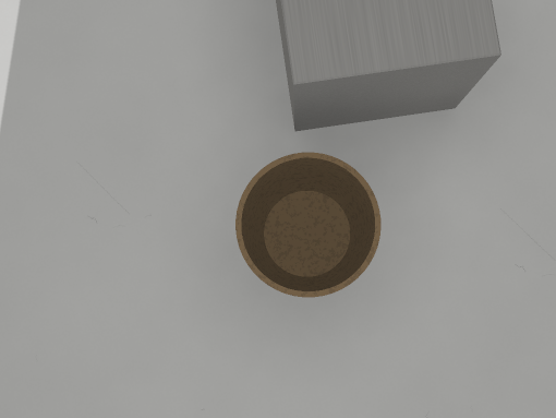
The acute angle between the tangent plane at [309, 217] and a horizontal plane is 0°.
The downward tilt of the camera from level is 84°.
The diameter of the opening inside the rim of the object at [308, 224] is 1.6 inches.
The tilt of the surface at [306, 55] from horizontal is 0°.
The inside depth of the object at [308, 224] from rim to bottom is 1.6 inches.
